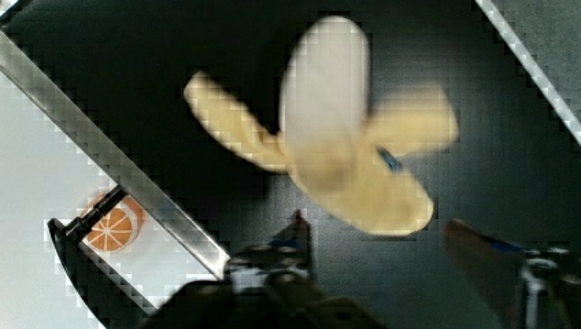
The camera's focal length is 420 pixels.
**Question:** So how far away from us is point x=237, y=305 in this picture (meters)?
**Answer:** 0.106 meters

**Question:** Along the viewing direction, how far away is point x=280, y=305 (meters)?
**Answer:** 0.097 meters

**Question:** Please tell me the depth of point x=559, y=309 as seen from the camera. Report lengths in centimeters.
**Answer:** 10.1 centimeters

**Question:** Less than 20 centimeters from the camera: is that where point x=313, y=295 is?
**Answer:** yes

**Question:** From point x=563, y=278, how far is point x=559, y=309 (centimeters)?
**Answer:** 1.5 centimeters

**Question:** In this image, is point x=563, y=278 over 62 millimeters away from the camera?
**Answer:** yes

